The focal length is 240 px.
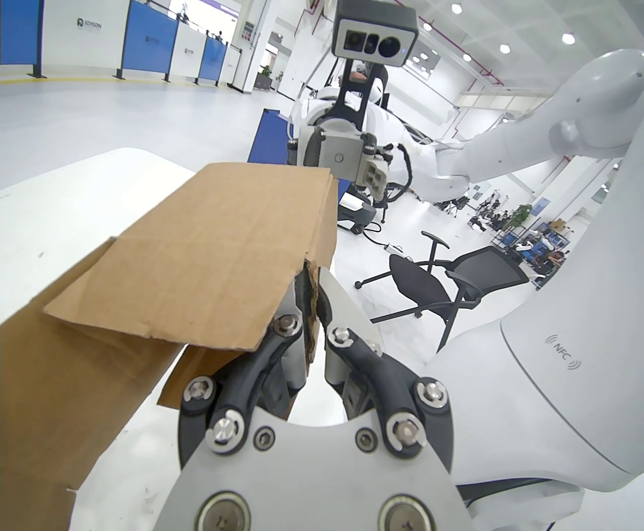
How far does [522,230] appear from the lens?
5210mm

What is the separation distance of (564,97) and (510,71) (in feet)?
25.846

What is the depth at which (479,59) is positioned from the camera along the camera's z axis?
17.724 feet

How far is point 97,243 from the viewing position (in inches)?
13.60

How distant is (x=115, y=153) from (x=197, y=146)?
261.5 cm

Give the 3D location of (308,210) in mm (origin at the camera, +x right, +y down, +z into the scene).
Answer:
(-3, -31, 122)

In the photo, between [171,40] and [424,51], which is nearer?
[171,40]

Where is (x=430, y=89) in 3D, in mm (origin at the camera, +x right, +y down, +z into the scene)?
(2876, -4499, 5673)

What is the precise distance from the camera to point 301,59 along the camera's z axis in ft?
18.822

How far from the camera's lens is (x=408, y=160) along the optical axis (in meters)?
0.334

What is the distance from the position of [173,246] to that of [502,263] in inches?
69.88

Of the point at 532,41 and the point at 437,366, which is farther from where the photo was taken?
the point at 532,41

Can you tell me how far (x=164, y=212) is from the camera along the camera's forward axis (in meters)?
0.118

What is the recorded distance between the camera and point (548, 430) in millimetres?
212

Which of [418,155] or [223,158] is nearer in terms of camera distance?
[418,155]

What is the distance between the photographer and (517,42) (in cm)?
426.9

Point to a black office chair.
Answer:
(442,286)

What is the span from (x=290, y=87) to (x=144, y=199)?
7332 mm
